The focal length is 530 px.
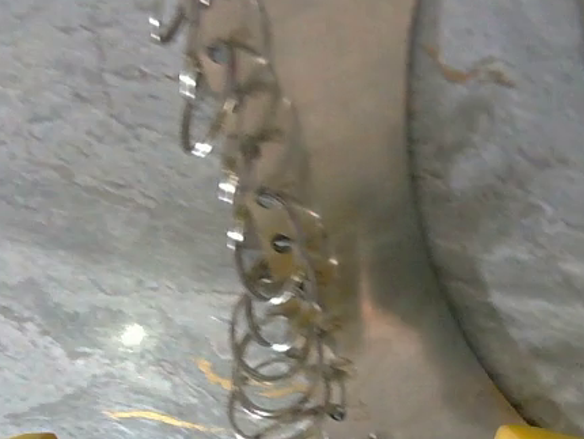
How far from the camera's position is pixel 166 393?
138 mm

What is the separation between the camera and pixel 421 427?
0.112 m

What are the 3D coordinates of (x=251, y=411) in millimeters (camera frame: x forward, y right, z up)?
(127, -10, -47)

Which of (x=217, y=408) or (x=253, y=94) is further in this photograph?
(x=217, y=408)

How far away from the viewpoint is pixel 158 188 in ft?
0.402

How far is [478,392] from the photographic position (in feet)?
0.347

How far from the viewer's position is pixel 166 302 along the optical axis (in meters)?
0.130

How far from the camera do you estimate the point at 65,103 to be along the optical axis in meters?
0.126

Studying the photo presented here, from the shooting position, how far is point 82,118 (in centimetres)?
12.6

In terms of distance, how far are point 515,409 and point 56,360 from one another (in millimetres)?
123

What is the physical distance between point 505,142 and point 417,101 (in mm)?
17

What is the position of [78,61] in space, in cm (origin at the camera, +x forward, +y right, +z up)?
(12.2, -4.9, 3.6)

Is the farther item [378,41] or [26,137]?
[26,137]

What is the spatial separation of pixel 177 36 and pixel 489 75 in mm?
62

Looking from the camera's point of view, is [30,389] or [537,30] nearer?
[537,30]

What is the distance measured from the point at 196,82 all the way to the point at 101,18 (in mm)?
27

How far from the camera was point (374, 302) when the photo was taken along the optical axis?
109mm

